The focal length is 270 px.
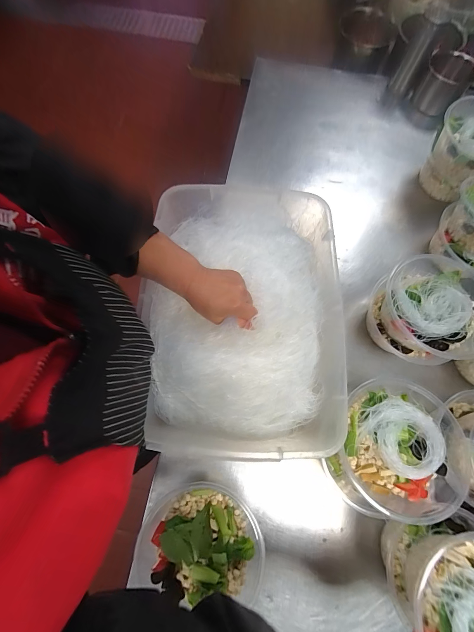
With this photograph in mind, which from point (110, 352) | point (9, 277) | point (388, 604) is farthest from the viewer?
point (388, 604)

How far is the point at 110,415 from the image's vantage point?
0.803ft

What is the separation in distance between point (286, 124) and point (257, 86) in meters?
0.147

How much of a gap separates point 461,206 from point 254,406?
52.5 cm

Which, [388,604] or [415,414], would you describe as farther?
[388,604]

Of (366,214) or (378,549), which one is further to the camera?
(366,214)

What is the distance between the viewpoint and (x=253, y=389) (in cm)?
36.9

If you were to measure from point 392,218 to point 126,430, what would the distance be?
0.649 metres

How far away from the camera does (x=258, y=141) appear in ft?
2.143

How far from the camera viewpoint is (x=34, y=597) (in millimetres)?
157

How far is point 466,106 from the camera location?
1.715 ft

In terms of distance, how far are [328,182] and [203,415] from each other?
0.570 metres

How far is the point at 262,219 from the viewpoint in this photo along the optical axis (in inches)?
19.32

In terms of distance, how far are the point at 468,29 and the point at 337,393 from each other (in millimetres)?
1124

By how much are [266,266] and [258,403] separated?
0.209m

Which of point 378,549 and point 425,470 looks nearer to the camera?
point 425,470

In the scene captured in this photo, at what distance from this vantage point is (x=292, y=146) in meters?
0.637

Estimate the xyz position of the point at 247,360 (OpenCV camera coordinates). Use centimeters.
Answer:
(1.4, 6.1, 36.9)

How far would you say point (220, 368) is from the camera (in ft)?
1.198

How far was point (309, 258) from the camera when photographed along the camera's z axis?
0.465 m

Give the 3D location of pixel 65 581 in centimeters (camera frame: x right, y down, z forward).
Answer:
(-11.1, 17.1, 17.4)

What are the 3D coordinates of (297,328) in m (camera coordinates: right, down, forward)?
(0.086, 0.017, 0.383)

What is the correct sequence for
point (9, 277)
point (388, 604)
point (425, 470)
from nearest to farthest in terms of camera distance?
point (9, 277) → point (425, 470) → point (388, 604)
